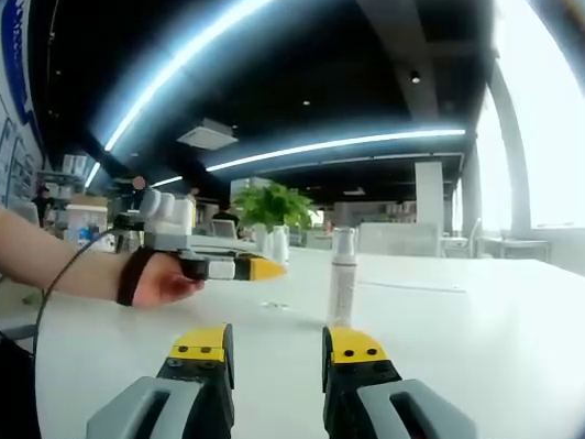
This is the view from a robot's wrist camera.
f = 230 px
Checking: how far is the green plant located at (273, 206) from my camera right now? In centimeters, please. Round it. 96 centimeters.
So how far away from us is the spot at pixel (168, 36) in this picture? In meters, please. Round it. 1.67 meters.
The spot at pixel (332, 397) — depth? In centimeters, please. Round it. 6 centimeters.
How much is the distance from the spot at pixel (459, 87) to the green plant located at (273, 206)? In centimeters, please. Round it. 320 centimeters.
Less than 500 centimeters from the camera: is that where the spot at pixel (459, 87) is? Yes.
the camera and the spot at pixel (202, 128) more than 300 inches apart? No.
